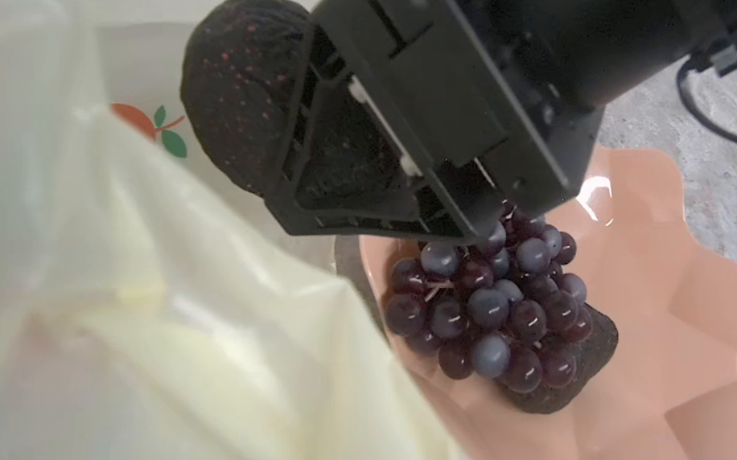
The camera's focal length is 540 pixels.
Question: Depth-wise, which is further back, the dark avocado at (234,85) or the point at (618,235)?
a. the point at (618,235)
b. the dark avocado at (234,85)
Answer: a

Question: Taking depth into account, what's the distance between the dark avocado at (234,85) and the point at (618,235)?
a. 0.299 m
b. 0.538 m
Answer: a

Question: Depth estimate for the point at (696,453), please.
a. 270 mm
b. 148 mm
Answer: a

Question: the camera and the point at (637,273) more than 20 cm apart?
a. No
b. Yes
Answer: b

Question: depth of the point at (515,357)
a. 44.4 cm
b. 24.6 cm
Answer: b

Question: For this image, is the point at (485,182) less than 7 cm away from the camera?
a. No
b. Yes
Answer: a

